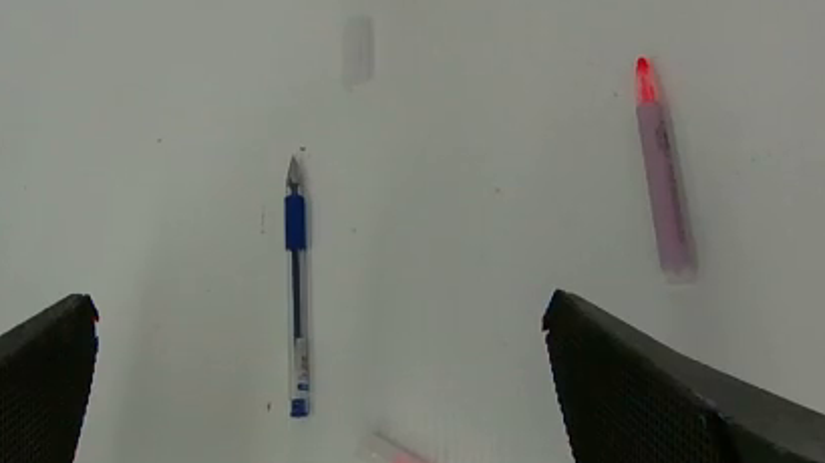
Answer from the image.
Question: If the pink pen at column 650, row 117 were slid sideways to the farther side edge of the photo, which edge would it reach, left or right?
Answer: left

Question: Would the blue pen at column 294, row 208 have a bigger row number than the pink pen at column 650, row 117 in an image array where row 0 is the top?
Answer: yes

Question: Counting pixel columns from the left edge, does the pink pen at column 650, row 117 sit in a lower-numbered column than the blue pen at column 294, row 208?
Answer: no

